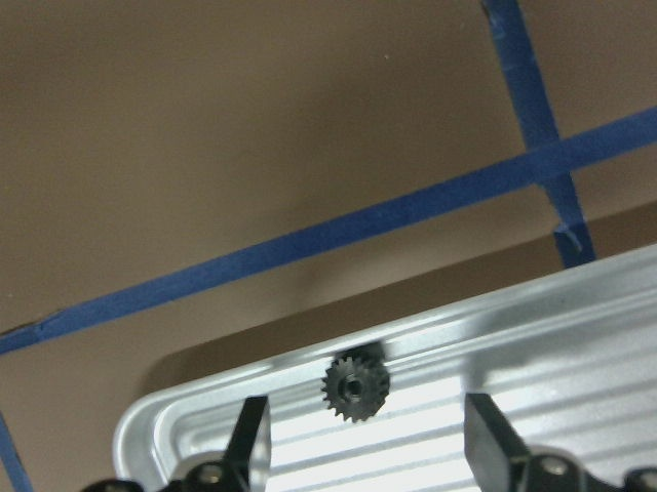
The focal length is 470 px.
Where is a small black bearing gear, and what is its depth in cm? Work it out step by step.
Position in the image: (356, 381)
Edge pixels: (325, 385), (388, 393)
Span in pixels = √((388 − 325)² + (393 − 385)²) = 64 px
Actual span ≈ 2.1 cm
Depth = focal length × actual span / span in pixels = 470 × 2.1 / 64 = 15.4 cm
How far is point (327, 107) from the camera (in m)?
0.157
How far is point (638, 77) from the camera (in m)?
0.137
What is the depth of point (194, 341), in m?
0.179
